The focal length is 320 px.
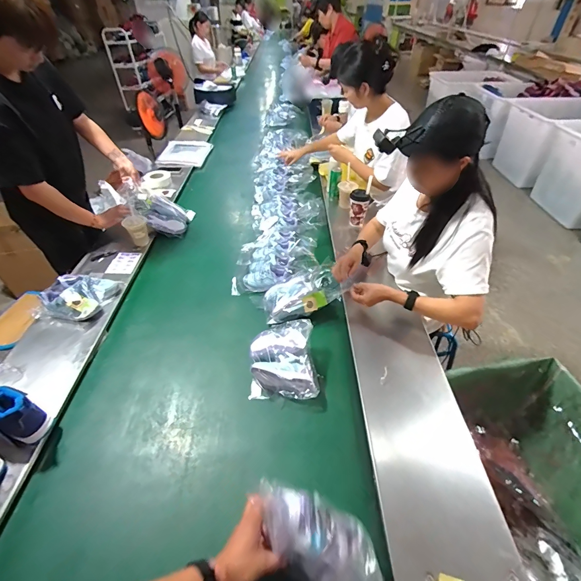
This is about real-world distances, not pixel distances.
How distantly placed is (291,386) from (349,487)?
261 millimetres

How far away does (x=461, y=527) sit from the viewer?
0.63m

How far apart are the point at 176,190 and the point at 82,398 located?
1.25m

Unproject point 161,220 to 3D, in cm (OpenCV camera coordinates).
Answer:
(-57.5, -31.4, 141.2)

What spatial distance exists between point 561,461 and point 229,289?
1.23m

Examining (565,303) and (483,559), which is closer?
(483,559)

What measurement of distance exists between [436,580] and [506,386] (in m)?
0.74

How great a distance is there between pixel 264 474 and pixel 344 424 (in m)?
0.23

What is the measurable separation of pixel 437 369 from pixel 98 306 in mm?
1087

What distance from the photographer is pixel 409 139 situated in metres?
0.80

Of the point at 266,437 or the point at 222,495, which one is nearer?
the point at 222,495

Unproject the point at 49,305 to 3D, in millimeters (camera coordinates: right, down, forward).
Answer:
(-779, 49, 1021)

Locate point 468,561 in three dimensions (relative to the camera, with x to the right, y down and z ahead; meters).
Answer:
(0.333, 0.506, 0.590)

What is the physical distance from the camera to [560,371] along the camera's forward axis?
100.3cm

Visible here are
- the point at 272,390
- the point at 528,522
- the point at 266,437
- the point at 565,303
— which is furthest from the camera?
the point at 565,303

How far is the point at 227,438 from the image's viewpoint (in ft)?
2.61

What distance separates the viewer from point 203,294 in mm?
1191

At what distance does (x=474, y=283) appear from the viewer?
862 millimetres

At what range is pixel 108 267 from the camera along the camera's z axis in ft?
4.16

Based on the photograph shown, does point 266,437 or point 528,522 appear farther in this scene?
point 528,522

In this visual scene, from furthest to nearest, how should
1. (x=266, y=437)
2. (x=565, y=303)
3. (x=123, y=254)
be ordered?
(x=565, y=303) > (x=123, y=254) > (x=266, y=437)

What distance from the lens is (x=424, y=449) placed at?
0.74 m

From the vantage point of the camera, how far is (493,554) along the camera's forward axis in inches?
23.37
